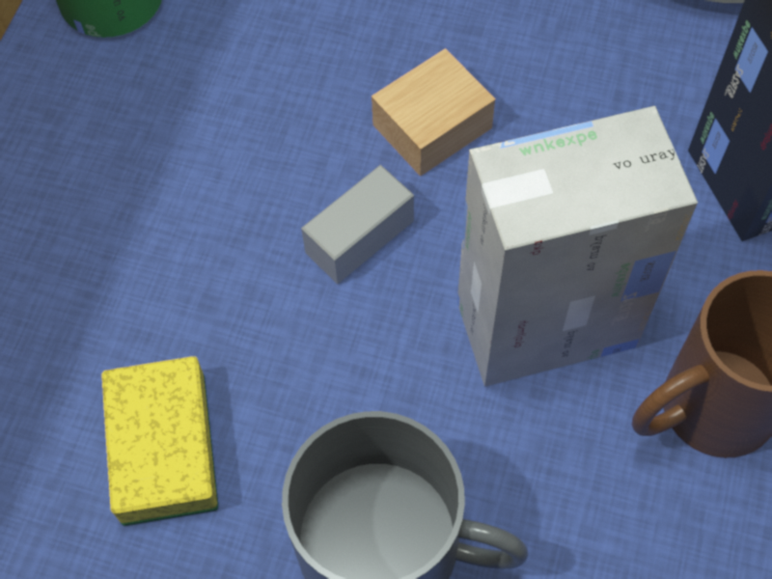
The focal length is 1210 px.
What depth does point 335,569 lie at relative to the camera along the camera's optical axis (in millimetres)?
670

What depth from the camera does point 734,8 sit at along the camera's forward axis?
84.2 centimetres

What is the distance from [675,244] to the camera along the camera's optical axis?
0.610 m

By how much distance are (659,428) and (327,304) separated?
0.213 meters

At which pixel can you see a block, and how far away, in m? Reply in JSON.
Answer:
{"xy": [432, 112], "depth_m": 0.768}

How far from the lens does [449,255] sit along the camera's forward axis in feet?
2.494

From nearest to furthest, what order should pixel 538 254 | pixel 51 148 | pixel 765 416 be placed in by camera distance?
1. pixel 538 254
2. pixel 765 416
3. pixel 51 148

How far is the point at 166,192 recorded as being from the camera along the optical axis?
30.87 inches

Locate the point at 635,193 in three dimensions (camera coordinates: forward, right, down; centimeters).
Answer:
(57.6, 11.9, -4.6)

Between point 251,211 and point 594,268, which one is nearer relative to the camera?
point 594,268

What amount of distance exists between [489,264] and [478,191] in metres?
0.040

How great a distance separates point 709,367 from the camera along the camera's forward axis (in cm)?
62.0

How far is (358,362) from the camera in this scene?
72.9 centimetres

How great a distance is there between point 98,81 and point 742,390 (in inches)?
18.64

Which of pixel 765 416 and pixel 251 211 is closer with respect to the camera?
pixel 765 416

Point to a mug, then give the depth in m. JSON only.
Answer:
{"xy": [717, 393], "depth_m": 0.630}

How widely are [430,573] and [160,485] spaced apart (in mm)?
164

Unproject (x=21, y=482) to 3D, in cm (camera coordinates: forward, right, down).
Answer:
(69.9, -21.1, 11.2)

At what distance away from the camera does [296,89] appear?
818 mm
